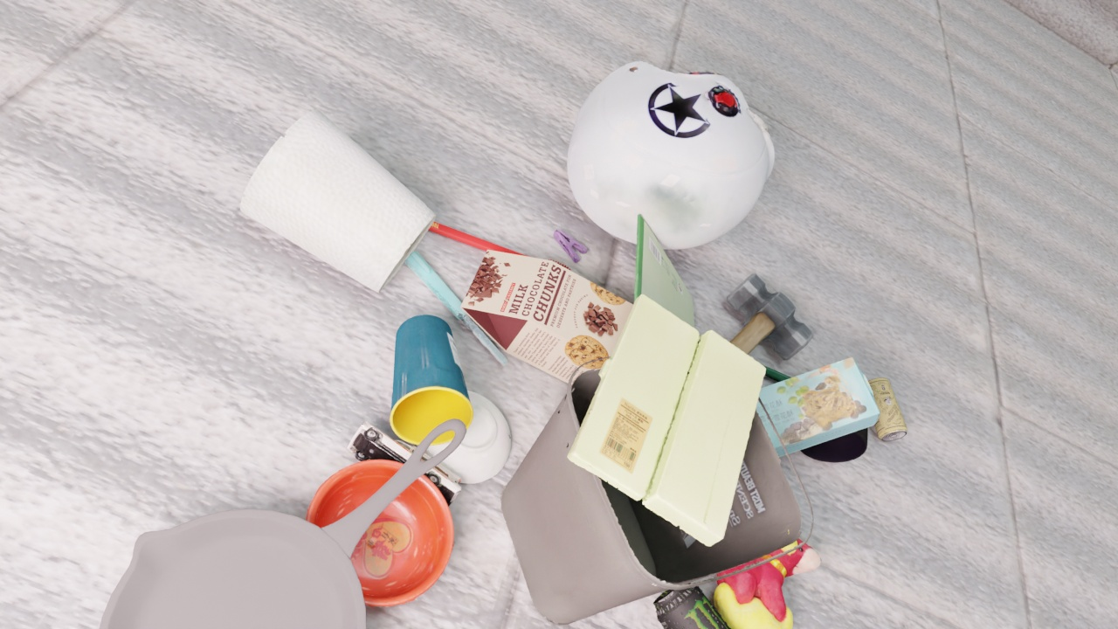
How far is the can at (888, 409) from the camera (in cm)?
109.4
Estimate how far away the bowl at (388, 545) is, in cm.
71.0
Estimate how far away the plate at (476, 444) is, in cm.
81.7
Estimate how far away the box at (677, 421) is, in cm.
65.5
